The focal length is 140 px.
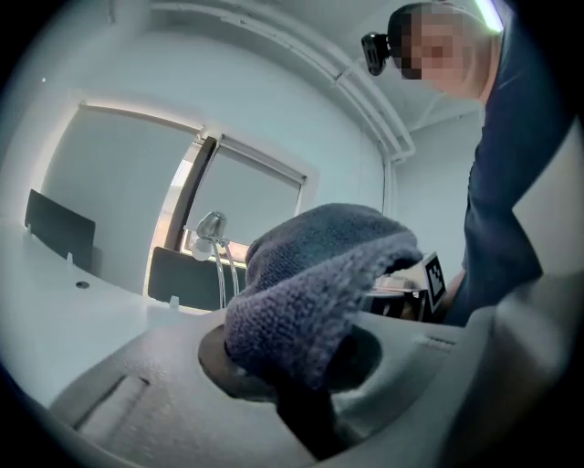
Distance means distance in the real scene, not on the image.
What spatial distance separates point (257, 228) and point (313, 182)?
0.562m

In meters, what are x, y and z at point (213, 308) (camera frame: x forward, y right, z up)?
(0.542, -0.362, -0.350)

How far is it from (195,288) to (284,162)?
986mm

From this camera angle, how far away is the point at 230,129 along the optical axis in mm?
721

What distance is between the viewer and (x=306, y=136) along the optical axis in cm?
97.6

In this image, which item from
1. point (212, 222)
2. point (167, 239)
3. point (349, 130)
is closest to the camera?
point (212, 222)

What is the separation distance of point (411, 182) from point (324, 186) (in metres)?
1.535

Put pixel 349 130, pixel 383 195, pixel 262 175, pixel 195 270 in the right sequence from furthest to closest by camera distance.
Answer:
1. pixel 383 195
2. pixel 349 130
3. pixel 262 175
4. pixel 195 270

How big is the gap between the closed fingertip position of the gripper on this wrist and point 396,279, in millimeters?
123

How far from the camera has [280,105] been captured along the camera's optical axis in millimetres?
853

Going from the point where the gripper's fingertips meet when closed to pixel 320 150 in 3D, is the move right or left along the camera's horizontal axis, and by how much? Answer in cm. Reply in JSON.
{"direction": "right", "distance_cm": 23.3}

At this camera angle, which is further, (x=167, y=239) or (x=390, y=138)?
(x=390, y=138)

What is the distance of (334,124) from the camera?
3.817 ft

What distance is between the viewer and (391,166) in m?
1.690

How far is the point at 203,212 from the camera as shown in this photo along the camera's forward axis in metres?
0.760

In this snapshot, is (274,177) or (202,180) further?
(274,177)

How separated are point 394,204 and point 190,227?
2.257 metres

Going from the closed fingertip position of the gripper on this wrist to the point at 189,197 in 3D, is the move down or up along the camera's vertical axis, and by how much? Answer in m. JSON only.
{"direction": "up", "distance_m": 0.272}

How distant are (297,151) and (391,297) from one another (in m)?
1.061

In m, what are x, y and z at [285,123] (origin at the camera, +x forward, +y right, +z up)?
(0.878, -0.053, 0.823)

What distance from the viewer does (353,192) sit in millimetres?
1274

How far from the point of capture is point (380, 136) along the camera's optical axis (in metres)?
1.440

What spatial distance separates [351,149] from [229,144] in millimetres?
1216

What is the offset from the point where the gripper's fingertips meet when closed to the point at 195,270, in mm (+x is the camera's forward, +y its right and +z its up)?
(406, -426, -107)

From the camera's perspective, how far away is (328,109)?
44.33 inches

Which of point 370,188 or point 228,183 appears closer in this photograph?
point 228,183

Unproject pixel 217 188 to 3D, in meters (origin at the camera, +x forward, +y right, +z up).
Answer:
(0.800, -0.479, 0.285)
